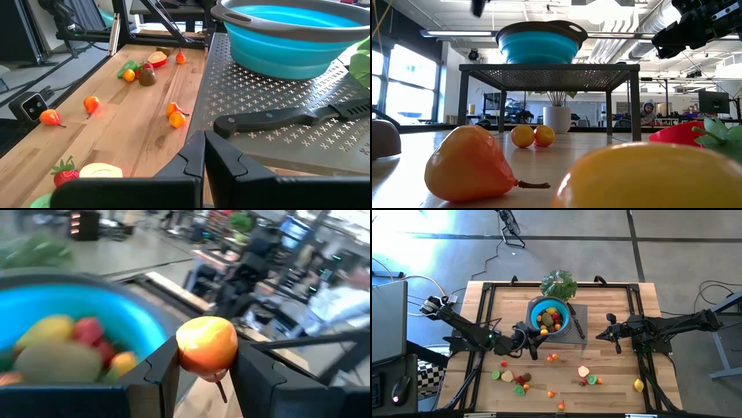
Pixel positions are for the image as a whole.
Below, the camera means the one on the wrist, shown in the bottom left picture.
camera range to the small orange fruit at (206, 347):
0.08 m
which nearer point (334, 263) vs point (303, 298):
point (303, 298)
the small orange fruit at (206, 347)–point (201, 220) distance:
4.97 m
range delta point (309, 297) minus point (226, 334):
1.79 m
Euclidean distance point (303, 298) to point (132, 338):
2.07 m
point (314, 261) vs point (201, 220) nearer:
point (314, 261)
